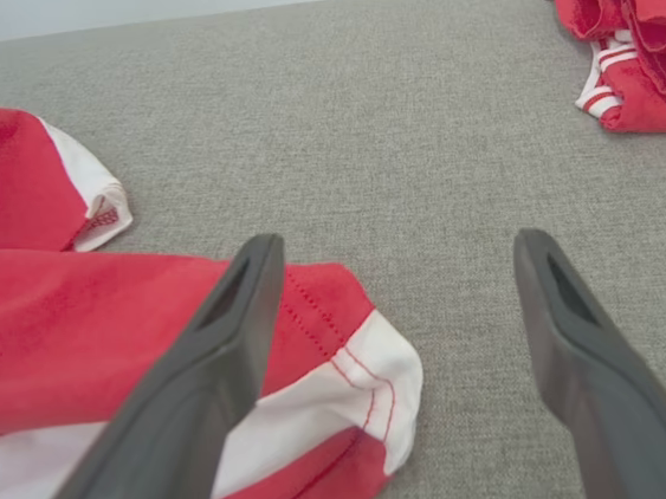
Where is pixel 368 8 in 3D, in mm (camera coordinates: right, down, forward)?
(24, -160, 381)

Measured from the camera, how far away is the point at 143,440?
0.07 meters

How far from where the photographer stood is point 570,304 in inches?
3.58

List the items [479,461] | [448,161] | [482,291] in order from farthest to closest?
[448,161], [482,291], [479,461]

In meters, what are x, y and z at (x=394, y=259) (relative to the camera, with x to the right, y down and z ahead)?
(0.022, 0.003, 0.201)

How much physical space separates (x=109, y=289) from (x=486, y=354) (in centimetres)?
11.7

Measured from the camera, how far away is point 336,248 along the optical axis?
0.688 ft

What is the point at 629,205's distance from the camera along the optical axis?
0.20 m

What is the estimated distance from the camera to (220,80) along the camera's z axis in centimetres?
31.9

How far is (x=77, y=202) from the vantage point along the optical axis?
0.24 m

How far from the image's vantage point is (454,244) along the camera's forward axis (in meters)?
0.20

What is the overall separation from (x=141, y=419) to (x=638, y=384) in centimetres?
6.3

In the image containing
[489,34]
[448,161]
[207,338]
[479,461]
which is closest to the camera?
[207,338]

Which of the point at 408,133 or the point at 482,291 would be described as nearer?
the point at 482,291

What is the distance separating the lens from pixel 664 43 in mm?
215

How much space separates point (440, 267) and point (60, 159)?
0.539 feet

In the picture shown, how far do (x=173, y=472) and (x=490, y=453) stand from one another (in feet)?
0.34

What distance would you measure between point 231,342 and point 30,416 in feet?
0.33

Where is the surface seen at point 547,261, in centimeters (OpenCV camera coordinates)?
(3.7, 0.2, 9.8)

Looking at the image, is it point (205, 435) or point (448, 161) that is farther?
point (448, 161)

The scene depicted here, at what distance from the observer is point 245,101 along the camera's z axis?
0.30m

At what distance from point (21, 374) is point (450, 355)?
0.12 metres

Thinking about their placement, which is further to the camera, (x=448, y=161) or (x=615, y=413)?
(x=448, y=161)
